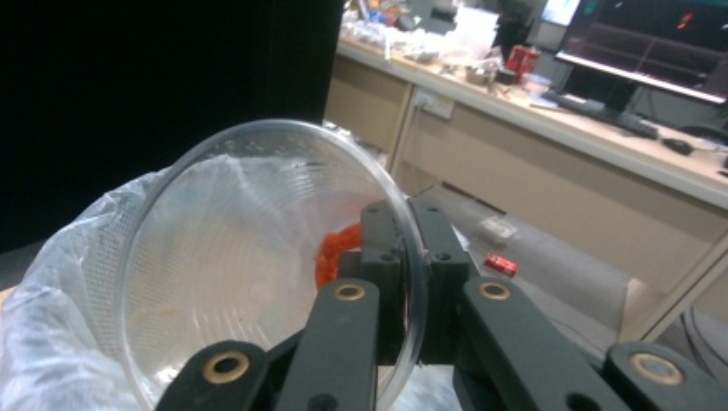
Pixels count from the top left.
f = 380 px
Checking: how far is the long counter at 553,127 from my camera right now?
128.9 cm.
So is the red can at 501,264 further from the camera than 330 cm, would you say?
No.
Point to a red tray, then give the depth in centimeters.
I'd need a view that shows the red tray, and this one doesn't.
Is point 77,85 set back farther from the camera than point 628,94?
No.
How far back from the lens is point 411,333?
8.0 cm.
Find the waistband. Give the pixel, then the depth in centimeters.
This photo doesn't show any waistband.
